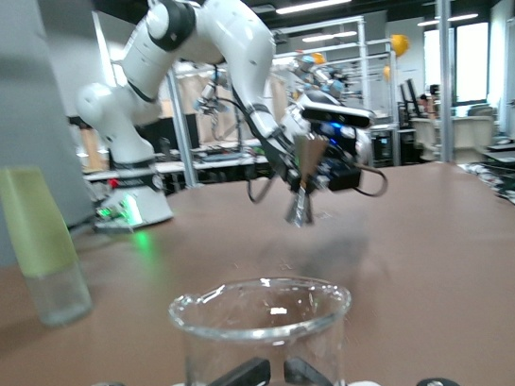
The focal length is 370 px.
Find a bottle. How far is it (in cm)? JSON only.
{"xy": [42, 244], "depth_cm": 51.1}
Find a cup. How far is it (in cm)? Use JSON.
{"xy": [260, 349], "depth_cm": 9.0}
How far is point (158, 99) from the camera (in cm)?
101.4
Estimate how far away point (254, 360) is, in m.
0.091
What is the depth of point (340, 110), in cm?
52.8
